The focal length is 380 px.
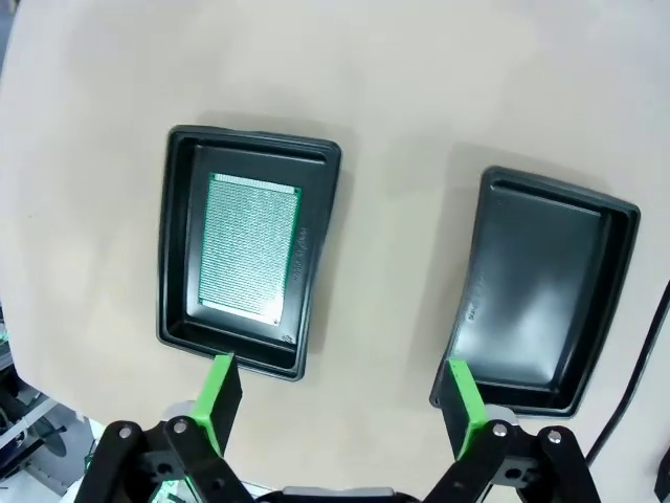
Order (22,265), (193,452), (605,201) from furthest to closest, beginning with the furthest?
(22,265) > (605,201) > (193,452)

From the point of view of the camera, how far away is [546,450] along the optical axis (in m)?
0.082

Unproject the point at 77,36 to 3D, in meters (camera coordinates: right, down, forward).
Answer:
(-0.284, -0.250, 0.288)

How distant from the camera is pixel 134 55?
28.5cm

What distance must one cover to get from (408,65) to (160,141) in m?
0.222

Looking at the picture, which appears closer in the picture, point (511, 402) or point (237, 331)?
point (511, 402)

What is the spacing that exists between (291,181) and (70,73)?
29.3 centimetres

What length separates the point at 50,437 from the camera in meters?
1.690

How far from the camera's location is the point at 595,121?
0.235 m

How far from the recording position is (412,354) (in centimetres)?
30.7

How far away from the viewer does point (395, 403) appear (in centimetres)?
32.1

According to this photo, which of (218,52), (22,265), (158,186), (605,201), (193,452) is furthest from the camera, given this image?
(22,265)

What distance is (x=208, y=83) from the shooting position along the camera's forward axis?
0.281 metres

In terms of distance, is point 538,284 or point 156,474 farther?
point 538,284

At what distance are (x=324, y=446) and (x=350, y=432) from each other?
35mm

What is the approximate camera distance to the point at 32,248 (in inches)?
14.18

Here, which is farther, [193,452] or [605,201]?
[605,201]

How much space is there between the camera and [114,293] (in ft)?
1.138

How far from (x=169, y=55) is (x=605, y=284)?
16.77 inches

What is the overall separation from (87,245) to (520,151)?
422 mm

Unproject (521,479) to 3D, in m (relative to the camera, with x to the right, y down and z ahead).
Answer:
(0.055, 0.064, 0.087)

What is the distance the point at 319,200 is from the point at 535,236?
17.1 centimetres

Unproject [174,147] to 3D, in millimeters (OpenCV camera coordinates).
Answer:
(-127, -92, 270)
